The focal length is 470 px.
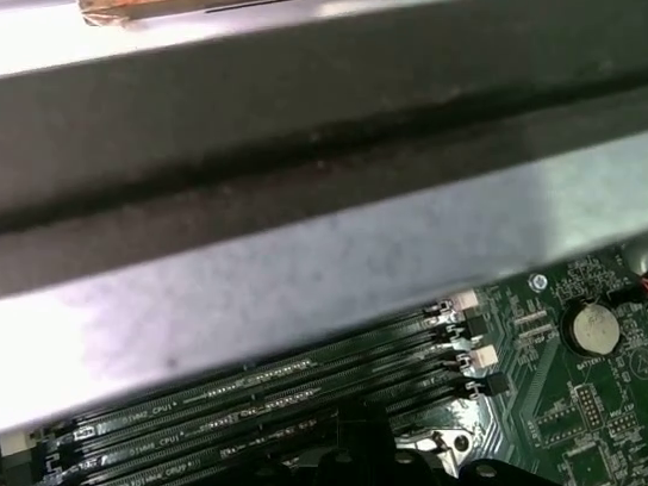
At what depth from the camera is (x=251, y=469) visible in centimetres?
10.3

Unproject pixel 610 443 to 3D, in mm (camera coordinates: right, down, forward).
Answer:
(111, 78, 178)

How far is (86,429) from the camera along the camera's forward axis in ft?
0.503

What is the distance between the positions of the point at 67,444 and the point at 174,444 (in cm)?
3.2

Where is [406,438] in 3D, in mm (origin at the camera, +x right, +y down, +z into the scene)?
(29, 69, 165)

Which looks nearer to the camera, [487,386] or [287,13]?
[487,386]

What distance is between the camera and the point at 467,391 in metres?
0.165

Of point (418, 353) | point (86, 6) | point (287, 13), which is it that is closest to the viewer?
point (418, 353)

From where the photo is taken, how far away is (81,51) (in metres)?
0.205

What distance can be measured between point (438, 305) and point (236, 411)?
80mm

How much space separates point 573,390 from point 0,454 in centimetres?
20.3

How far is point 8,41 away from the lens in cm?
20.2

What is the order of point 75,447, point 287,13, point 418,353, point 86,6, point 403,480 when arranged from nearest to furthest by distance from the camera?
1. point 403,480
2. point 75,447
3. point 418,353
4. point 86,6
5. point 287,13

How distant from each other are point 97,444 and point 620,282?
0.679 feet

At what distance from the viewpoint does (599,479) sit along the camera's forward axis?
0.574ft

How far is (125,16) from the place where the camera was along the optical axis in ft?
0.684

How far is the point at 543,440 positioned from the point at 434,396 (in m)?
0.047

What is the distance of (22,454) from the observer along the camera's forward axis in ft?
0.455

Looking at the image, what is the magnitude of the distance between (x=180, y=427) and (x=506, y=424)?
0.118 meters

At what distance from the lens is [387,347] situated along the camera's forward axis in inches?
6.93

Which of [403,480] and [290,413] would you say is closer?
[403,480]

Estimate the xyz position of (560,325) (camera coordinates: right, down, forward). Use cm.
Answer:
(9.5, 3.3, 18.6)
